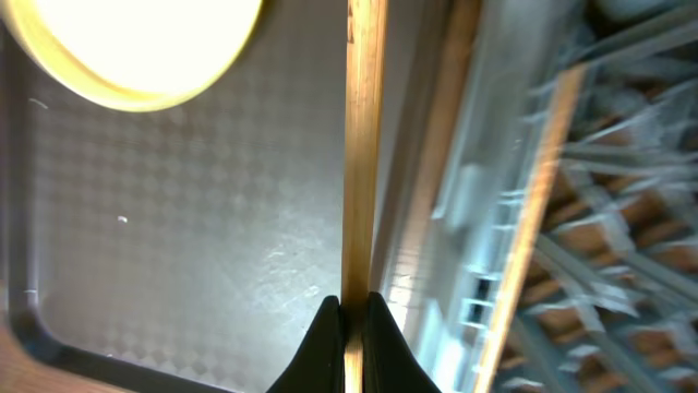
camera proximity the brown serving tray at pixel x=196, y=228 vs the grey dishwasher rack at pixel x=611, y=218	the grey dishwasher rack
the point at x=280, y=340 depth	26.5 cm
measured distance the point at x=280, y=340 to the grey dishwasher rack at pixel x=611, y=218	23.6 cm
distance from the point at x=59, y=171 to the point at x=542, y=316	36.4 cm
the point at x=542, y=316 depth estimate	23.3 cm
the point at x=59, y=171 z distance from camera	26.8 cm
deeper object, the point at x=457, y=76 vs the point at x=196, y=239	the point at x=196, y=239
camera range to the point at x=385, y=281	24.4 cm
